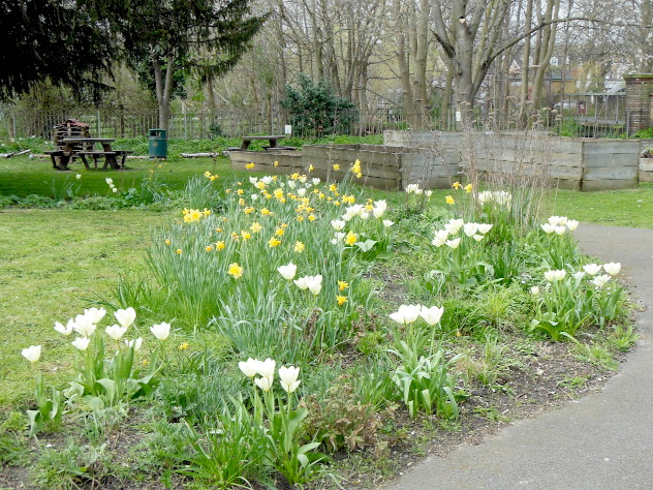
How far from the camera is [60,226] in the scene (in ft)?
29.6

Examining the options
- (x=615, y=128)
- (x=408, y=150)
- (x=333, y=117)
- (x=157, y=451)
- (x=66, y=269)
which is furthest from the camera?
(x=333, y=117)

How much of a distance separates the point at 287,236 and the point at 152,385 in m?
2.40

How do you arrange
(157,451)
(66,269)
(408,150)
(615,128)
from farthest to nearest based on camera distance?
(615,128), (408,150), (66,269), (157,451)

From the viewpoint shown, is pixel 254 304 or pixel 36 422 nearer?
pixel 36 422

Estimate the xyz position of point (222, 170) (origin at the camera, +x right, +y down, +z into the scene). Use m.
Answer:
(-2.27, -1.64, 17.30)

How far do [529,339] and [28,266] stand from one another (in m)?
4.30

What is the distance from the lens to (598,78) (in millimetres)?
46464

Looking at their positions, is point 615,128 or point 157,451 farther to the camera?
point 615,128

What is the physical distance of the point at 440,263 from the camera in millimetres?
5874

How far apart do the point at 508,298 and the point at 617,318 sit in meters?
0.74

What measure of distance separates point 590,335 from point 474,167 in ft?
8.91

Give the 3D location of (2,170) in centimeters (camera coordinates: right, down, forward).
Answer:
(-703, -163, 1727)

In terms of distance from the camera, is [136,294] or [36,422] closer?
[36,422]

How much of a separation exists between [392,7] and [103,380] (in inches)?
1179

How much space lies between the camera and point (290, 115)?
27.7 meters

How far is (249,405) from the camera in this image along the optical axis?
3681 mm

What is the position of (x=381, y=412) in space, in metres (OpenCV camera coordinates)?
(0.25, 0.77, 3.59)

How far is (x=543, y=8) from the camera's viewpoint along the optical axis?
38.9 m

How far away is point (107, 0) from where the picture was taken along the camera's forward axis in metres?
11.9

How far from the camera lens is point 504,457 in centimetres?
336

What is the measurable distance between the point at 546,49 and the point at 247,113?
10.5 metres

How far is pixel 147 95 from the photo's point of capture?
31763 millimetres
